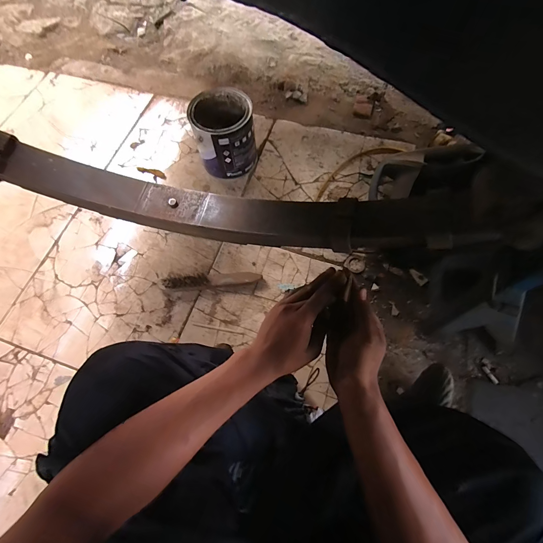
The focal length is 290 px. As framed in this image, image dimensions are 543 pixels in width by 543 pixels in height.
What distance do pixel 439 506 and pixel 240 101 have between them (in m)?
0.79

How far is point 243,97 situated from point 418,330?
648mm

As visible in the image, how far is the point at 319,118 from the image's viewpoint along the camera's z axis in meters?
0.82

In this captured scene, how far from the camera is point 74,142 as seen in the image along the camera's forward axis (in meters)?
0.82

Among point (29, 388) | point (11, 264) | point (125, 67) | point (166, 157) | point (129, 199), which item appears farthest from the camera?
point (125, 67)

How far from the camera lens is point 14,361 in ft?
1.99

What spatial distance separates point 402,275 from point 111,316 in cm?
66.1

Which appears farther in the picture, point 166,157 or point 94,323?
point 166,157

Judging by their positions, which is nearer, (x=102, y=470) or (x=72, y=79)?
(x=102, y=470)

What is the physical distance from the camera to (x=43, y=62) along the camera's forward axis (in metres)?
0.92

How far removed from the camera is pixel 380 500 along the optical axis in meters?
0.33

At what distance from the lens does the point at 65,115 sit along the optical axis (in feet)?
2.77

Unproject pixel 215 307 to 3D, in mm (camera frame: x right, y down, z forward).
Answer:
(-123, 80, 647)

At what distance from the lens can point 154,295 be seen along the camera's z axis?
0.66 meters

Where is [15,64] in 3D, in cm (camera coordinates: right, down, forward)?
(-79.6, -64.4, 91.3)

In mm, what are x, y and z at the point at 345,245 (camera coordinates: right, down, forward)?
(101, -36, 402)

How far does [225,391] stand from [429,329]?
1.516ft

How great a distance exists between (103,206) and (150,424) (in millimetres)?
317

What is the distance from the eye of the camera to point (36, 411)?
566mm

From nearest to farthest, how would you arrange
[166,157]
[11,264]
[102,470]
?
1. [102,470]
2. [11,264]
3. [166,157]

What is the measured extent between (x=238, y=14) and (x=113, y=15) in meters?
0.42

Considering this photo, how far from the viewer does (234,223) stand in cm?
44.0

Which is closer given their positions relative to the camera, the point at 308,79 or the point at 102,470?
the point at 102,470
